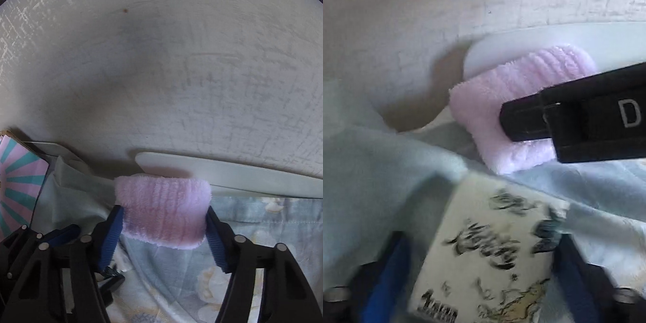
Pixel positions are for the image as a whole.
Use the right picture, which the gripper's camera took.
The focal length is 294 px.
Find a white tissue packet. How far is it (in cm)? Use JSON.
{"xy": [489, 269], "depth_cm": 10.3}
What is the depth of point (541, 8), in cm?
13.4
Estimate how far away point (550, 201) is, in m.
0.112
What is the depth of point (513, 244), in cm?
10.6
